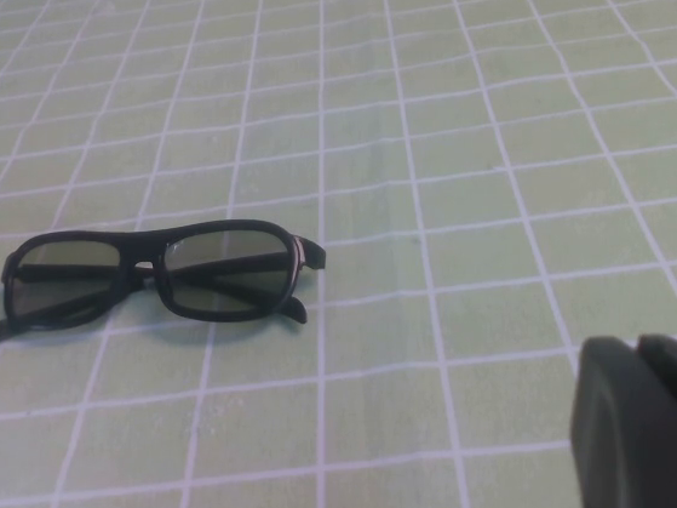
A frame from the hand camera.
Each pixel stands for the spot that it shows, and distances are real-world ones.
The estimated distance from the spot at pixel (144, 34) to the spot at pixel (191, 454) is 42.9 cm.
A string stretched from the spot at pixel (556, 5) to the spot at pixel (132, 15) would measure 35.8 cm.
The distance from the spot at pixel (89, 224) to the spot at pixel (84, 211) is 1.5 cm.
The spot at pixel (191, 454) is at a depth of 29.1 cm.
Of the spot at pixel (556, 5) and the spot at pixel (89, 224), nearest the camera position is the spot at pixel (89, 224).
